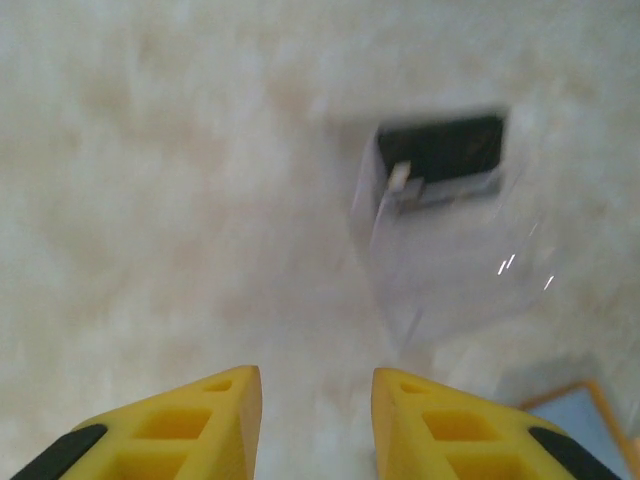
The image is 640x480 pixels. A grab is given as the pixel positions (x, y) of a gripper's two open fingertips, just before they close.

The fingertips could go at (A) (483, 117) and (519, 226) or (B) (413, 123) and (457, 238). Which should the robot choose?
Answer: B

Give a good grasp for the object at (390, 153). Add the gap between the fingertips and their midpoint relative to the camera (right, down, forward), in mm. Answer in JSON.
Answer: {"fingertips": [[437, 118], [480, 229]], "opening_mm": 85, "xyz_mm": [95, -48, 259]}

